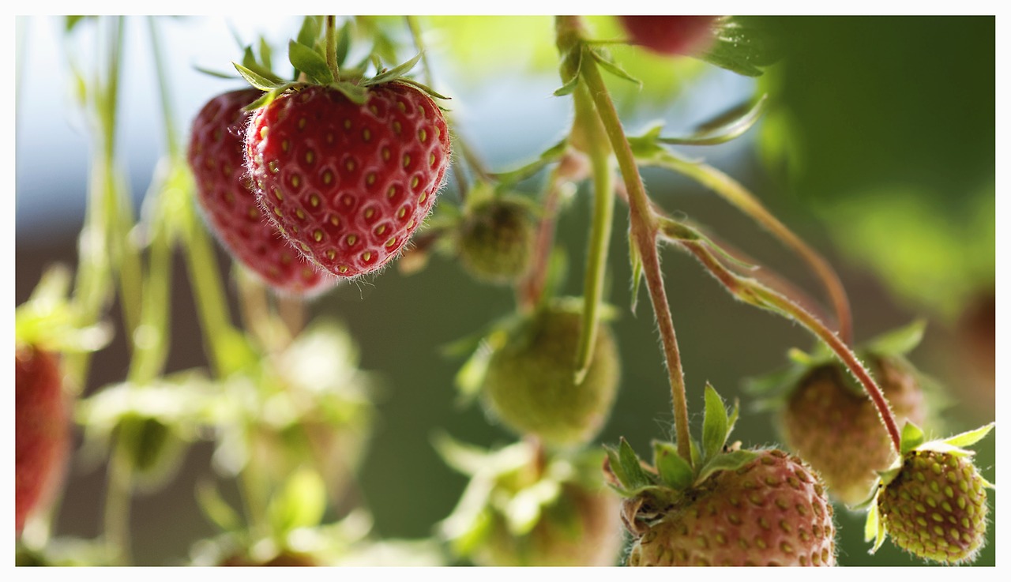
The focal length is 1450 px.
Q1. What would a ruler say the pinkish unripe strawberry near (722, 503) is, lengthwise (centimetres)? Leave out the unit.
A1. 3.4

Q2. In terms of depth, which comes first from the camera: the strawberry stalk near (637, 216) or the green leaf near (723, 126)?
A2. strawberry stalk

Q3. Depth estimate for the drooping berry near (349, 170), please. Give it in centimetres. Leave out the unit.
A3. 21.7

